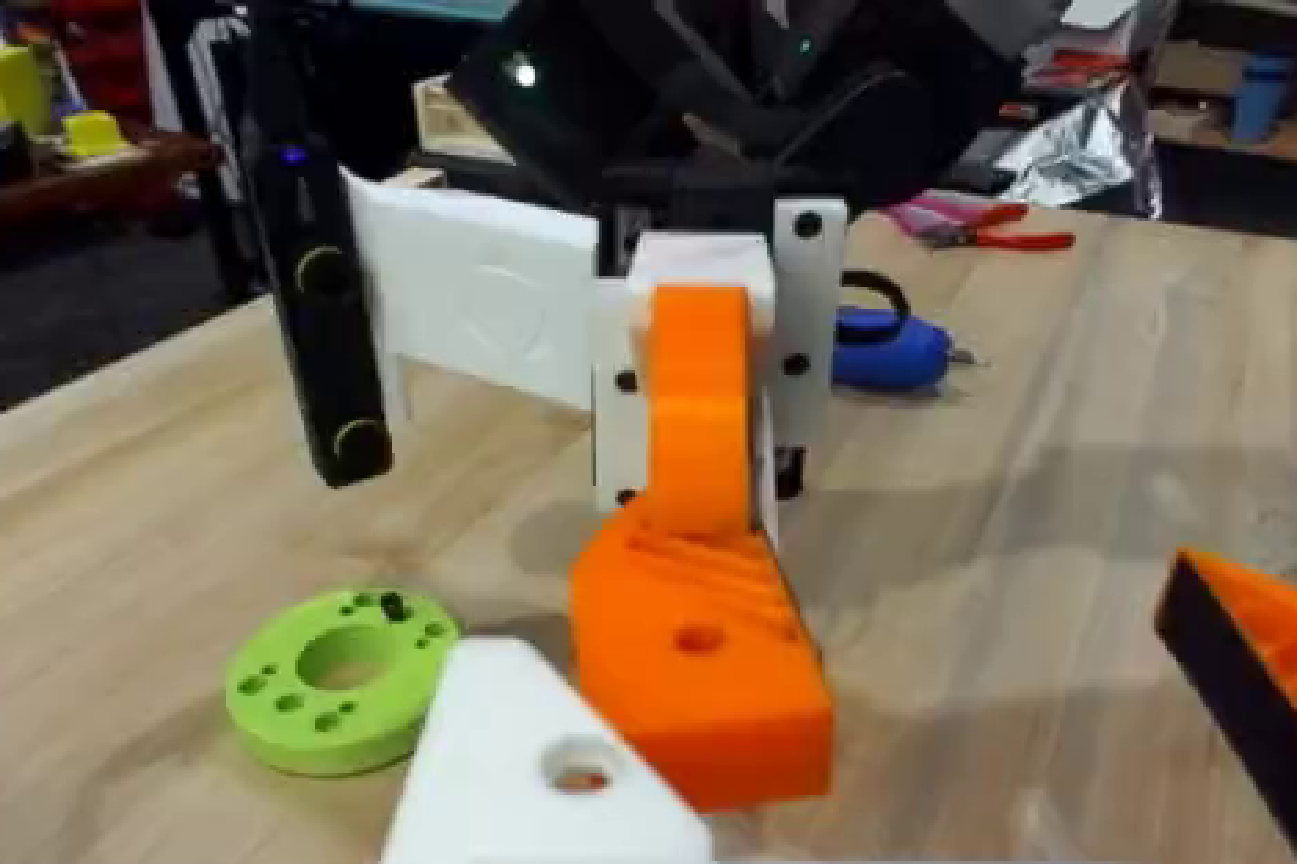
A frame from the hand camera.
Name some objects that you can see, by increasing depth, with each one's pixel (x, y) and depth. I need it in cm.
- green plastic ring: [340, 683]; 39.6 cm
- blue screwdriver: [914, 357]; 58.6 cm
- red pliers: [975, 230]; 84.8 cm
- blue cup: [1259, 97]; 168.8 cm

